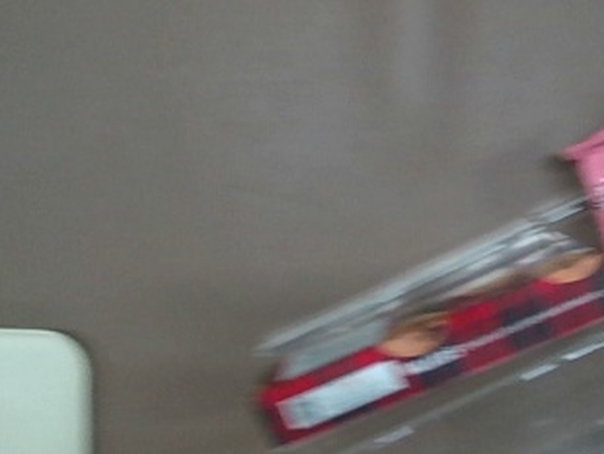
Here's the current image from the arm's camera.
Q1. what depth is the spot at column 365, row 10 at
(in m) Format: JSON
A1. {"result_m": 0.575}

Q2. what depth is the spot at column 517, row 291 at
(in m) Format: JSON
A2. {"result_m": 0.460}

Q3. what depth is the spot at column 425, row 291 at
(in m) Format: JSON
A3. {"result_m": 0.571}

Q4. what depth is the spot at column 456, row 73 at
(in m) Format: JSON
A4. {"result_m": 0.568}

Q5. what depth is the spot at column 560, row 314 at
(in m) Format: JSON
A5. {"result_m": 0.458}

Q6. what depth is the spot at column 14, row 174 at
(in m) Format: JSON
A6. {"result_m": 0.618}

